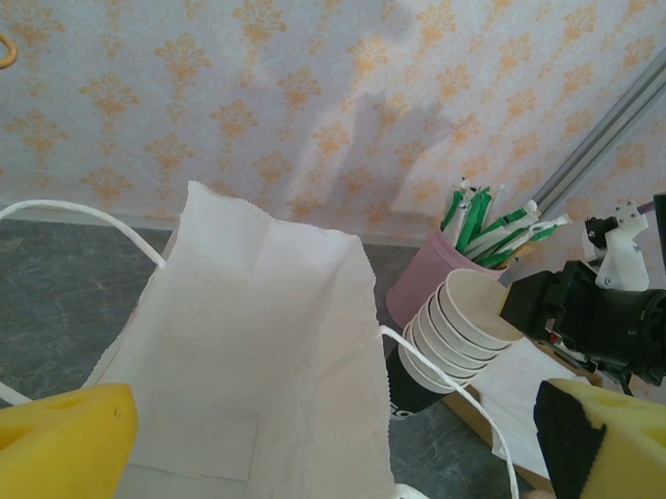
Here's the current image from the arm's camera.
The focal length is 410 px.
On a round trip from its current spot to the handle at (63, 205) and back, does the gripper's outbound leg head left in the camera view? Yes.
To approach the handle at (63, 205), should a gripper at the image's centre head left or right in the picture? Left.
